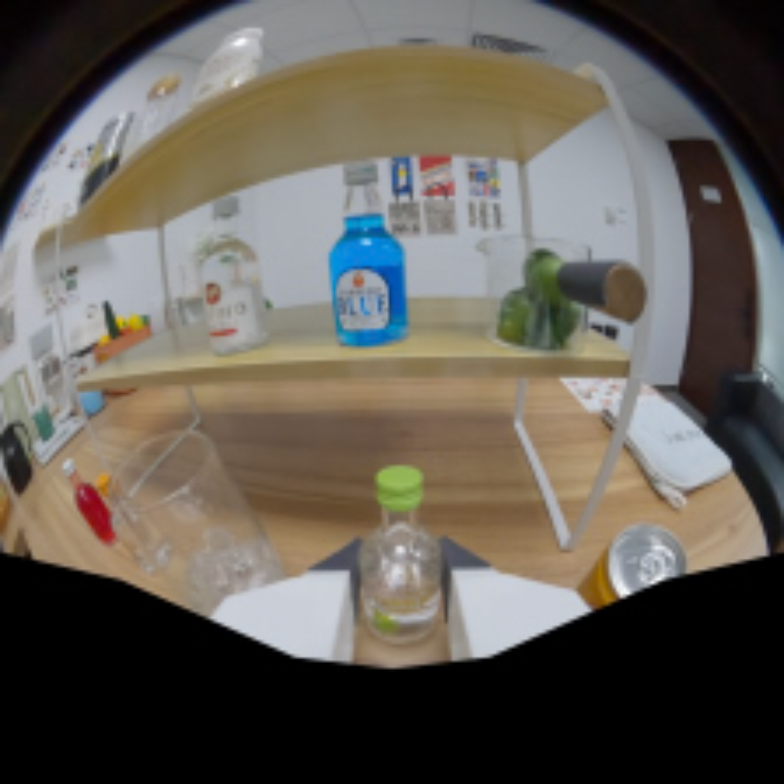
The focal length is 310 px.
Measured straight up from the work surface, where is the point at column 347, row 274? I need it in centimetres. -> Its height is 19.7cm.
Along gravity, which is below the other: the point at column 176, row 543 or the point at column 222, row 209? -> The point at column 176, row 543 is lower.
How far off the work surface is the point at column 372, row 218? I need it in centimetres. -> It's 22.4cm up.
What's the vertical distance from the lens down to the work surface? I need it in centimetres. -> It's 20.3cm up.
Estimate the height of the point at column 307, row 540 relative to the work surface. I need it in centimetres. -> It's 0.0cm up.
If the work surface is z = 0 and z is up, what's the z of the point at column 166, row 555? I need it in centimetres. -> It's 10.9cm up.
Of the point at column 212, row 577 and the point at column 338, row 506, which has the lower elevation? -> The point at column 338, row 506 is lower.
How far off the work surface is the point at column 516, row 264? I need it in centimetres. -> Its height is 20.0cm.
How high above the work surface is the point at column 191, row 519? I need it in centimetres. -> It's 12.5cm up.
